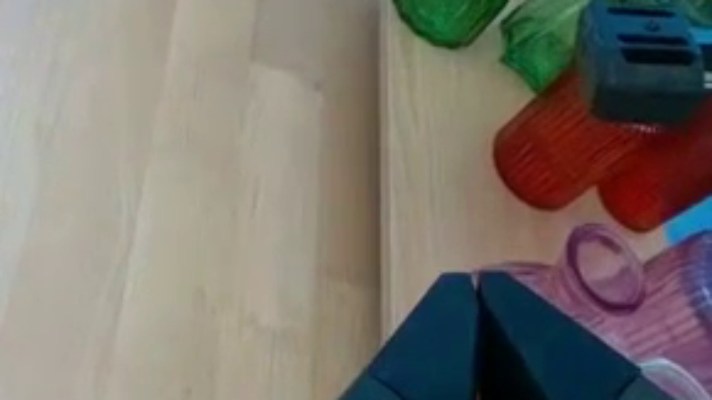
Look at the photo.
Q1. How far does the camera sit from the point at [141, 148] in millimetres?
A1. 415 millimetres

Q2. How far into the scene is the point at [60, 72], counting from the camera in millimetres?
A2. 415 millimetres

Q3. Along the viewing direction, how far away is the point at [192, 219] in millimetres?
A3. 411 millimetres

